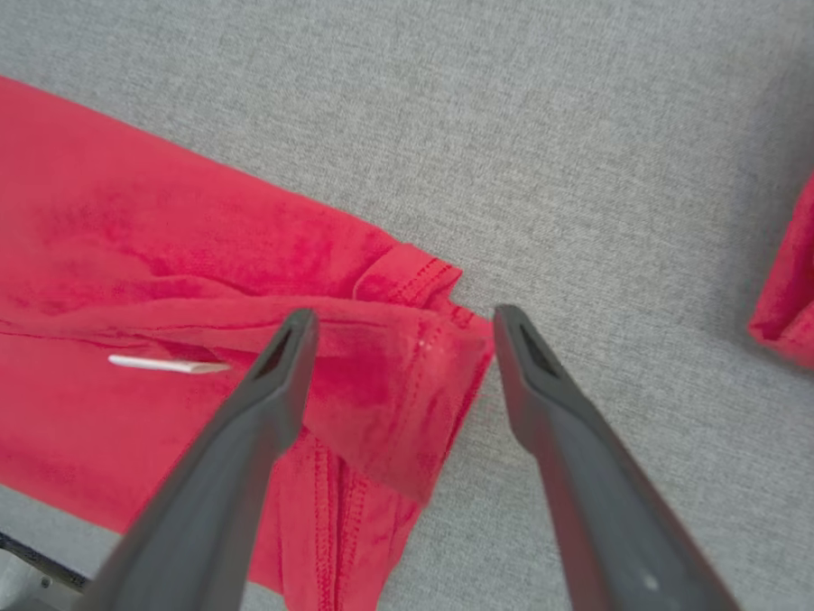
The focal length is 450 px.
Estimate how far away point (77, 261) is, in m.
0.16
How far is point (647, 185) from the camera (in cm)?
16.1
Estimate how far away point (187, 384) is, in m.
0.16
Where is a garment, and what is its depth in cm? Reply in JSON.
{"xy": [37, 244], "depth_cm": 16.3}
